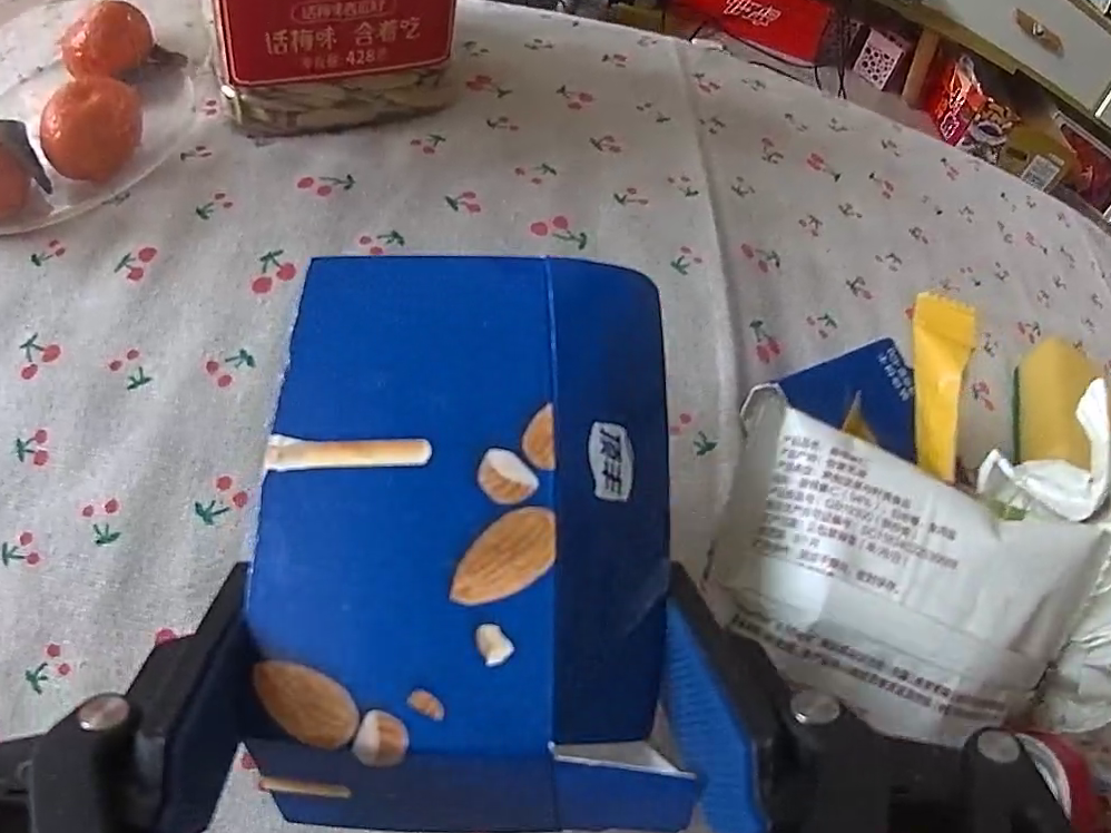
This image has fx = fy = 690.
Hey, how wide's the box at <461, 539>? A grasp on the box at <461, 539> requires a jaw opening of about 6.5 cm.
